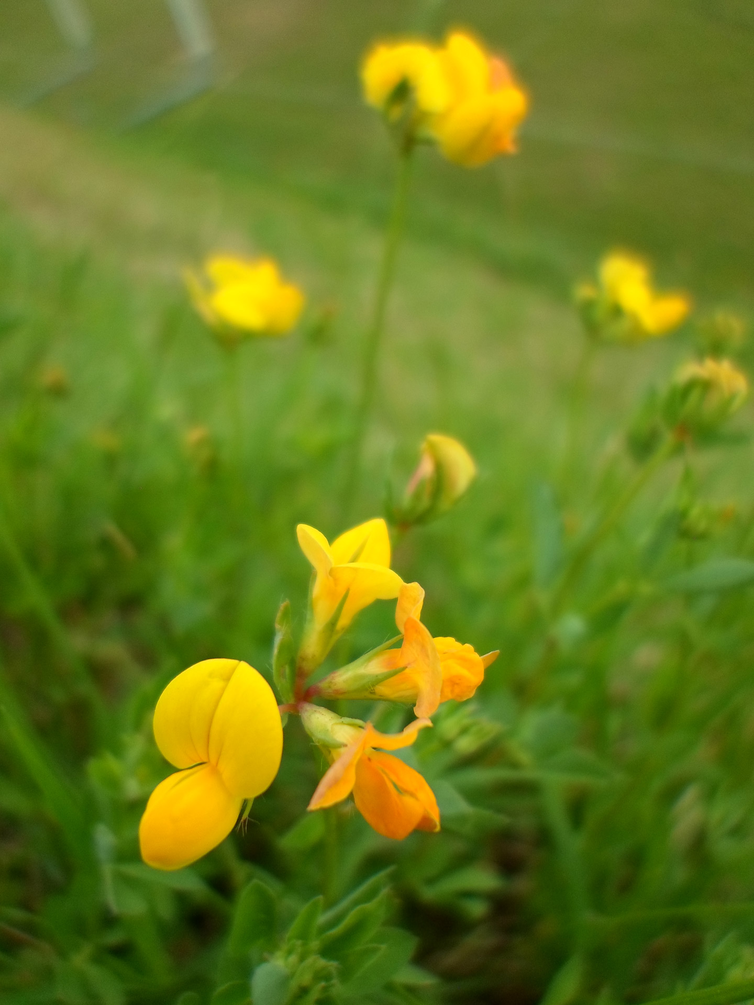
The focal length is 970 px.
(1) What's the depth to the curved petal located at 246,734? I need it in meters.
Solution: 0.07 m
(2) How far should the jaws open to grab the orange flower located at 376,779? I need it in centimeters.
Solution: 1 cm
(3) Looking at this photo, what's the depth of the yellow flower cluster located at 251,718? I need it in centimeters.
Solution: 7 cm
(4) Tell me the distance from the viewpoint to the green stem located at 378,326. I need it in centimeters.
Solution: 13 cm
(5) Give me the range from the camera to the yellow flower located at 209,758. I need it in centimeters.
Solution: 7 cm
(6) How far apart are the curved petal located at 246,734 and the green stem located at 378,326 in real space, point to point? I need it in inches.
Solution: 3 in
